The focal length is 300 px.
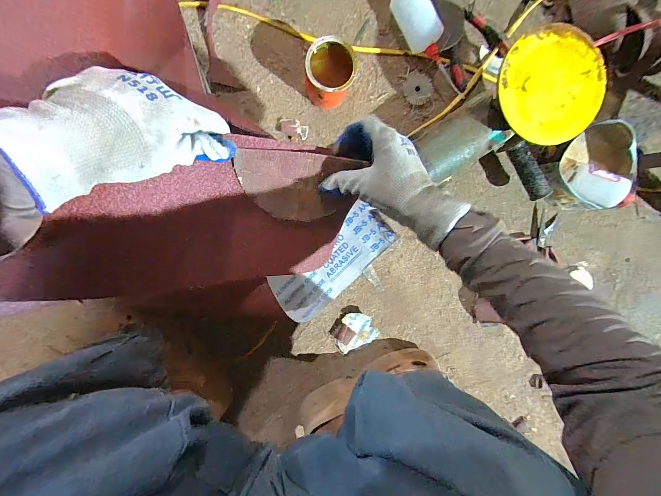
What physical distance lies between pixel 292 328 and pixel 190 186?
0.33m

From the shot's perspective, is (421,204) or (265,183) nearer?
(421,204)

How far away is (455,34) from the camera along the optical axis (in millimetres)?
499

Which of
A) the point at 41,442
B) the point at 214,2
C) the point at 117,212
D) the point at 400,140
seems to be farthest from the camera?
the point at 214,2

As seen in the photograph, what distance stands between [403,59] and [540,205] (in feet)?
1.18

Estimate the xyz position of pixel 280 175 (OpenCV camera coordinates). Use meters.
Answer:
(-0.054, -0.078, 0.330)

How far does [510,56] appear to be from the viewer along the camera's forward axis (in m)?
0.40

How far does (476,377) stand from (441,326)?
132 millimetres

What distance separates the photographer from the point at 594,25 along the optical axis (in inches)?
19.64

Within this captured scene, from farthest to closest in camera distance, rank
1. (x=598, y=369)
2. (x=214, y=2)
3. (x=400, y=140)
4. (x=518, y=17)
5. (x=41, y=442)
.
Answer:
1. (x=518, y=17)
2. (x=214, y=2)
3. (x=400, y=140)
4. (x=598, y=369)
5. (x=41, y=442)

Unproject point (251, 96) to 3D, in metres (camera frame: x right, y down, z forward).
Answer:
(-0.127, -0.243, 0.490)

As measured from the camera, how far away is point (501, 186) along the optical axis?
0.56 metres

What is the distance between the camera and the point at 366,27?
498mm

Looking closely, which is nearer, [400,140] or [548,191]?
[400,140]

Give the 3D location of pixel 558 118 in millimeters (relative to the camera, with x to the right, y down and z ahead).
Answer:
(314, -177, 420)

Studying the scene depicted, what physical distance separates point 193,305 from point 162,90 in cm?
34.4

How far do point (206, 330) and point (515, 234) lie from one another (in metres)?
0.57

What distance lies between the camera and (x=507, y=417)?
0.62m

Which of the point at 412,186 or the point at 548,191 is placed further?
the point at 548,191

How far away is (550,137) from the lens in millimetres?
418

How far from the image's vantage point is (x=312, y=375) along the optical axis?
1.816ft

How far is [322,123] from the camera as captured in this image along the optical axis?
0.51 metres

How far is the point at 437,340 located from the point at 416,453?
37.2cm
